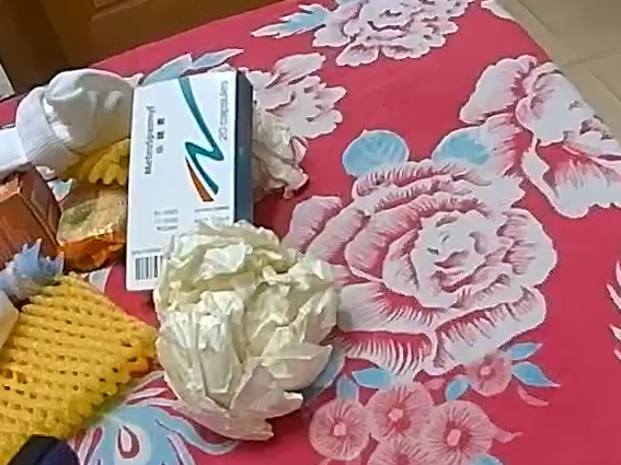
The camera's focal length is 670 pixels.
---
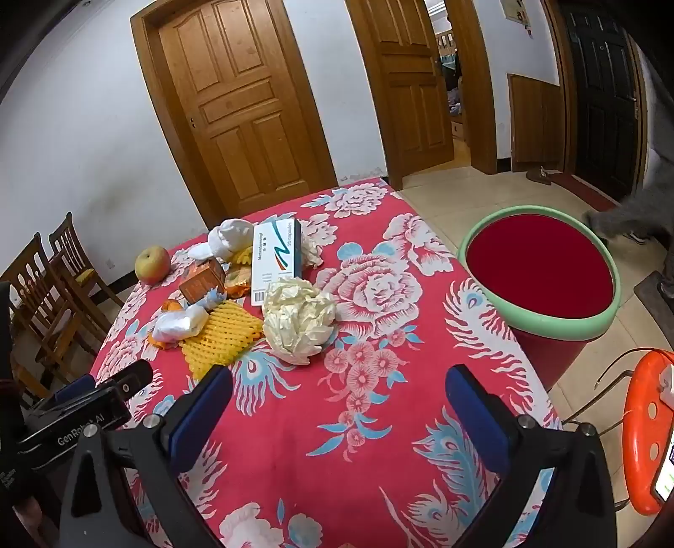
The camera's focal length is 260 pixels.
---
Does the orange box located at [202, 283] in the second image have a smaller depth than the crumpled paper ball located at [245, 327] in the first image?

No.

